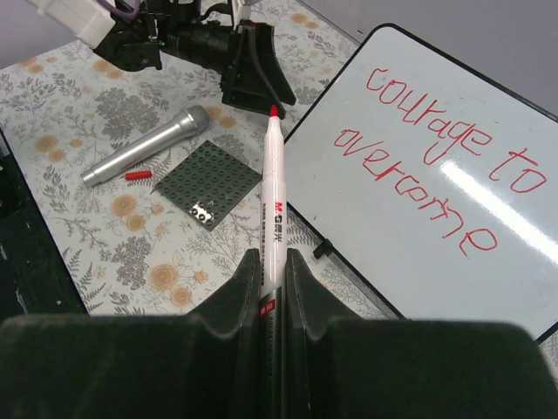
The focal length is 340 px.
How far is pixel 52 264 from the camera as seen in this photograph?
0.51 metres

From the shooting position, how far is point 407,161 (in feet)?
1.51

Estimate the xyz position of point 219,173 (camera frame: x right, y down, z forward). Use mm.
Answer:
(-101, -67, 575)

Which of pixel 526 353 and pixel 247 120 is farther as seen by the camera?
pixel 247 120

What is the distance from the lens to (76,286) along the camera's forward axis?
489mm

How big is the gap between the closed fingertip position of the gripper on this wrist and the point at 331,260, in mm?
374

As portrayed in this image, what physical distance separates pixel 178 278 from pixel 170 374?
0.49 m

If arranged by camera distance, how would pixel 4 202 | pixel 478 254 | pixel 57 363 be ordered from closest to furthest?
pixel 57 363, pixel 478 254, pixel 4 202

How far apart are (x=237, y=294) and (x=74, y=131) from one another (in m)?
0.68

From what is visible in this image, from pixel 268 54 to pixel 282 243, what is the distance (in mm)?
471

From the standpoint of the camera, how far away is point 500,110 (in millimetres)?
417

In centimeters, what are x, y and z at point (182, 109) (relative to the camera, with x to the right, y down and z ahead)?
(-18.7, -20.0, 65.9)

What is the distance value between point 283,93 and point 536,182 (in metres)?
0.37

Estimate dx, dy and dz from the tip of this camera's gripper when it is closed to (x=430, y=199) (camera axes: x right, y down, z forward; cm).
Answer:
(19.7, -3.7, 29.3)

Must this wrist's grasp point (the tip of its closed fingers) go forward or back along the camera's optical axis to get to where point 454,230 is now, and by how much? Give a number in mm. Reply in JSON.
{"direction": "forward", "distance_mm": 277}

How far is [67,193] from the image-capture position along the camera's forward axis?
56.5cm

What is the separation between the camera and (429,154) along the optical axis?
1.472ft

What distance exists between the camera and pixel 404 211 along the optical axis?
45.5cm

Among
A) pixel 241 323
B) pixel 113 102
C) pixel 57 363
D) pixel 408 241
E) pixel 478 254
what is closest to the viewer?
pixel 57 363

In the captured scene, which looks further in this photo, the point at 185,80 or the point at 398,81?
the point at 185,80

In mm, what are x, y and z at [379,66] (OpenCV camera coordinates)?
(144, -210, 489)

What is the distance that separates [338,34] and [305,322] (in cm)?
83.7

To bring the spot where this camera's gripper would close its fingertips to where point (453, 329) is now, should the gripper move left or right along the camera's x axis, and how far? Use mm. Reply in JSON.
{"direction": "right", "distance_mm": 18}

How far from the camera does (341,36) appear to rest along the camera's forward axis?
773mm

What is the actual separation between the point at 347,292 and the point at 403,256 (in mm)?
95

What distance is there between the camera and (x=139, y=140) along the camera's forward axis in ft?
1.90

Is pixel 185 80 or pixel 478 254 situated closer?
pixel 478 254
